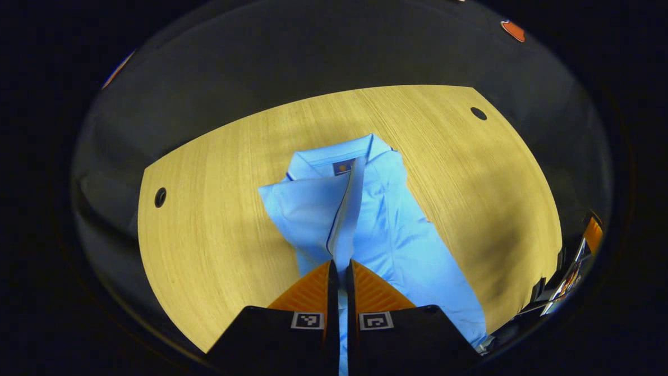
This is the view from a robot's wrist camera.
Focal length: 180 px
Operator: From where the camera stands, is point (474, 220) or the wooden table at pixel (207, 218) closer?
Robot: point (474, 220)
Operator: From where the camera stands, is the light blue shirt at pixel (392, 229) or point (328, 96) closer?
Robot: the light blue shirt at pixel (392, 229)
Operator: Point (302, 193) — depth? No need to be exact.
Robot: 24 centimetres
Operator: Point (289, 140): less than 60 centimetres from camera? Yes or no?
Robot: yes
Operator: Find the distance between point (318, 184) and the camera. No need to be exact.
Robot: 24 centimetres
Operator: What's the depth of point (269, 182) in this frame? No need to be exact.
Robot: 29 centimetres
